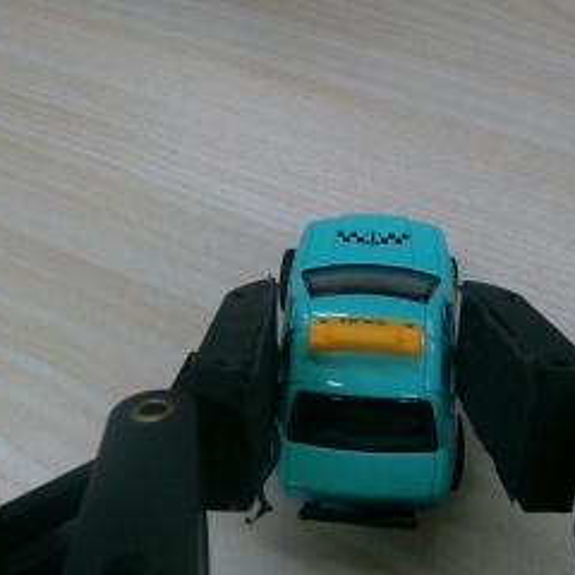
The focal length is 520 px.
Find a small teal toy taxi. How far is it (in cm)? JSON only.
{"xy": [370, 468], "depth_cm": 8.4}
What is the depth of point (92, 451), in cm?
12.3
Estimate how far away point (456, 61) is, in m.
0.162
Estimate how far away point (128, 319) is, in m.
0.135
